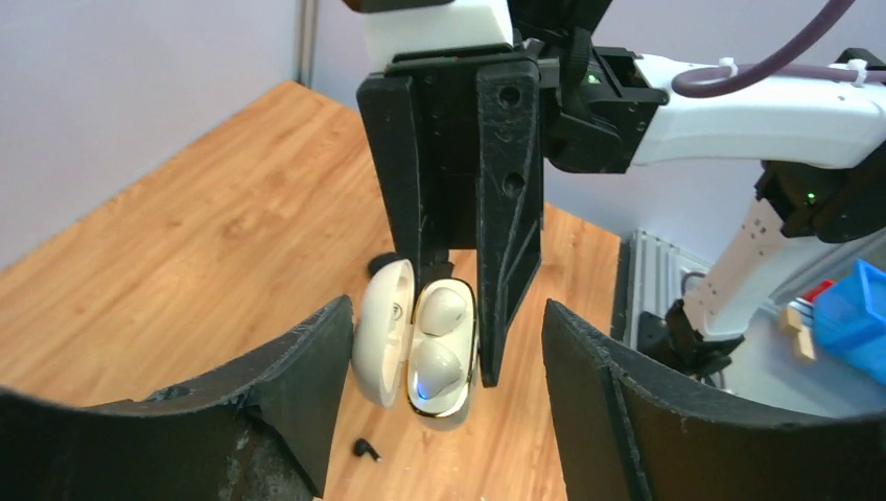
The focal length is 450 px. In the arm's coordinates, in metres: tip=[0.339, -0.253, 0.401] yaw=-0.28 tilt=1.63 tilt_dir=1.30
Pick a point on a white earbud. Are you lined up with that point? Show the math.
White earbud: at (444, 310)
Spot straight below the gripper: (442, 317)
Error right in the image ≈ 0.000 m
Error up in the image ≈ 0.002 m
Image right, in the arm's axes = (cos(yaw), sin(yaw)) = (cos(-0.28), sin(-0.28)) = (0.961, -0.276)
Image up, in the arm's axes = (-sin(yaw), cos(yaw)) = (0.276, 0.961)
Move = error right * image right + error up * image up = 0.000 * (0.961, -0.276) + 0.002 * (0.276, 0.961) = (0.001, 0.002) m
Goal = tip + move = (0.339, -0.253) + (0.001, 0.002) = (0.340, -0.251) m
Length of the move = sqrt(0.001^2 + 0.002^2) = 0.002 m
Lined up (within 0.02 m)? 0.002 < 0.02, so yes
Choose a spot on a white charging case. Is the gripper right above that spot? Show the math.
White charging case: at (389, 336)
Spot straight below the gripper: (442, 317)
Error right in the image ≈ -0.017 m
Error up in the image ≈ -0.009 m
Image right, in the arm's axes = (cos(yaw), sin(yaw)) = (cos(-0.28), sin(-0.28)) = (0.961, -0.276)
Image up, in the arm's axes = (-sin(yaw), cos(yaw)) = (0.276, 0.961)
Move = error right * image right + error up * image up = -0.017 * (0.961, -0.276) + (-0.009) * (0.276, 0.961) = (-0.019, -0.004) m
Goal = tip + move = (0.339, -0.253) + (-0.019, -0.004) = (0.320, -0.257) m
Length of the move = sqrt((-0.019)^2 + (-0.004)^2) = 0.019 m
Lined up (within 0.02 m)? 0.019 < 0.02, so yes
